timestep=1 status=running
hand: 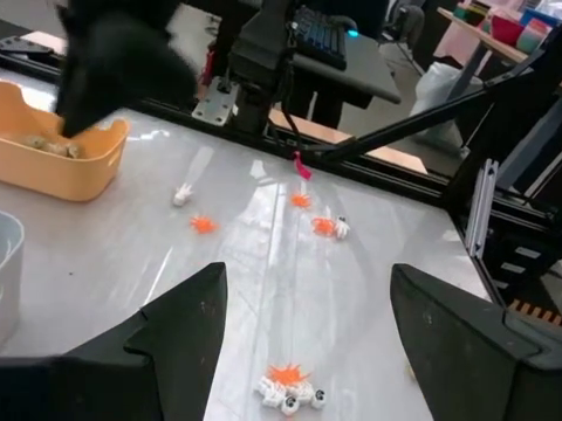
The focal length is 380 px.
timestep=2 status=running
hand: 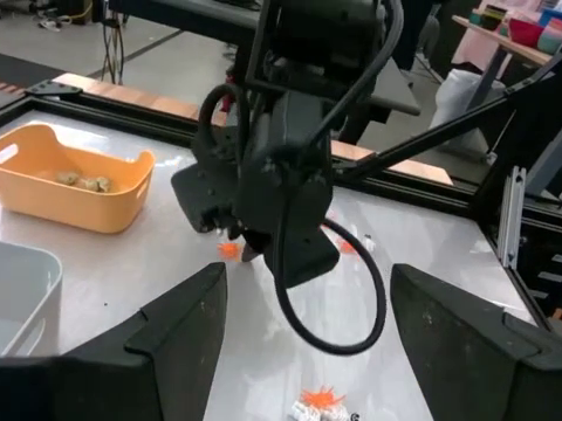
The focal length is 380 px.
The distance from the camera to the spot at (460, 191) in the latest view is 64.1 centimeters.
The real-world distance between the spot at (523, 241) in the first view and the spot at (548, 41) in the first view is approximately 32.3 centimeters.
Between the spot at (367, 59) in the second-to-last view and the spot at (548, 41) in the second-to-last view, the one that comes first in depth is the spot at (548, 41) in the second-to-last view.
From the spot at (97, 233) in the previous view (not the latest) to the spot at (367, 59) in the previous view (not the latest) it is 90.4 centimeters.
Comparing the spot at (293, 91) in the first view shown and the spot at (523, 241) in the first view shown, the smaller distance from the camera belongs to the spot at (523, 241) in the first view shown.
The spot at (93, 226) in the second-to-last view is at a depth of 36.1 centimeters.
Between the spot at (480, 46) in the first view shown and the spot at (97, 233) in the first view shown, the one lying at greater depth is the spot at (480, 46) in the first view shown.
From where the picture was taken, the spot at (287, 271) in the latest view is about 28.8 centimeters away.
